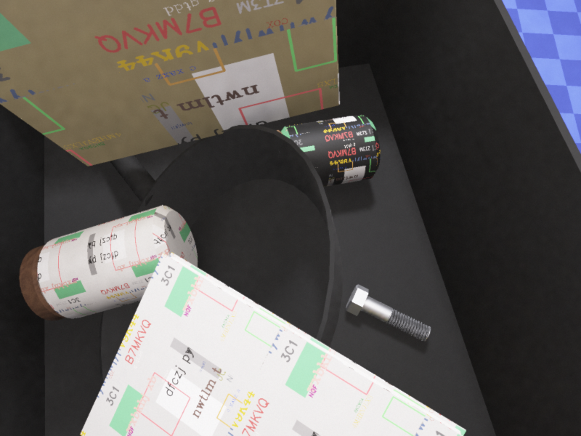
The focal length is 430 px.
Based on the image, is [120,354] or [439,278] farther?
[439,278]

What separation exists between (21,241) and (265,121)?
251 millimetres

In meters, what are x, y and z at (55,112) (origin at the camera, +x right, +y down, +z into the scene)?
(-0.149, -0.067, 0.275)

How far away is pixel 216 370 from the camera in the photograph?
0.222 meters

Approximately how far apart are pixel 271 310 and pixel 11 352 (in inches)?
8.59

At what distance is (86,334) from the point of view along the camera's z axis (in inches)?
16.00

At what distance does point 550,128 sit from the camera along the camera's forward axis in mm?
260

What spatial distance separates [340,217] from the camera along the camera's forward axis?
0.462 metres

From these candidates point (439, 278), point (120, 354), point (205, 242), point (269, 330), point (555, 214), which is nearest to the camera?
point (269, 330)

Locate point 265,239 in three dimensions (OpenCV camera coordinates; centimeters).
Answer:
(-1.9, 1.6, 32.8)

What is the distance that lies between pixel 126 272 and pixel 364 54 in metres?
0.380

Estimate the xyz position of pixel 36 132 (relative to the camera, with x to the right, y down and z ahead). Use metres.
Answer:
(-0.273, -0.092, 0.465)

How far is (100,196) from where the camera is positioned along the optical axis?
18.05 inches

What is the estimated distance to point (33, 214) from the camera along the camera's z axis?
1.390 ft

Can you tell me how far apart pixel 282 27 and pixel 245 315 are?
6.29 inches

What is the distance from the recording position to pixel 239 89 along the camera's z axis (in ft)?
0.948

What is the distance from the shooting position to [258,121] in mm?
331

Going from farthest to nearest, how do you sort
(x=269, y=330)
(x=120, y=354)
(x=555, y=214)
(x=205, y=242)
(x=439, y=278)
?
(x=439, y=278), (x=205, y=242), (x=555, y=214), (x=120, y=354), (x=269, y=330)

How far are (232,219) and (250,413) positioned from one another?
0.176 meters

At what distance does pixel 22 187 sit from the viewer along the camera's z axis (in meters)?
0.413

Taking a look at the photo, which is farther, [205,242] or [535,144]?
[205,242]

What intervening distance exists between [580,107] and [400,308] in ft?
1.156
